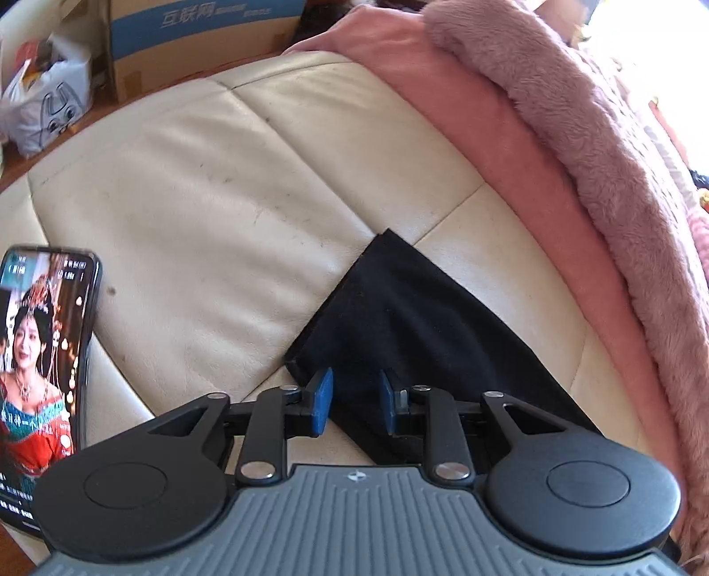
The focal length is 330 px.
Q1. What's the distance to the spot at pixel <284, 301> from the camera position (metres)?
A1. 0.173 m.

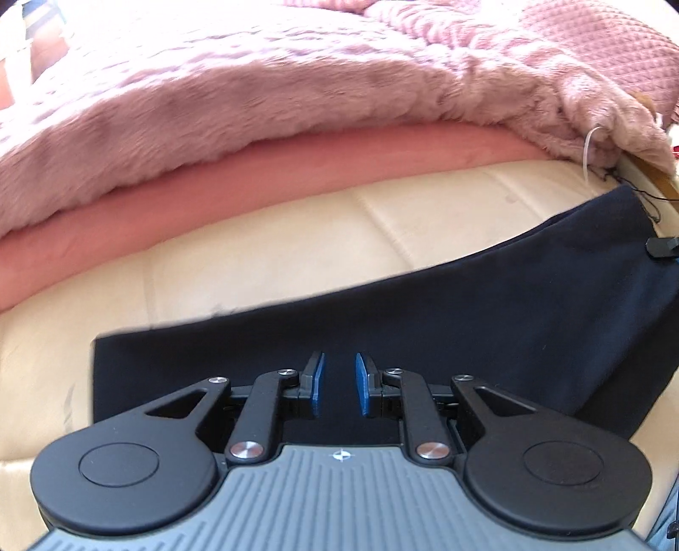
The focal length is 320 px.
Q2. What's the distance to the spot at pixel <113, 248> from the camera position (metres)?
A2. 0.256 m.

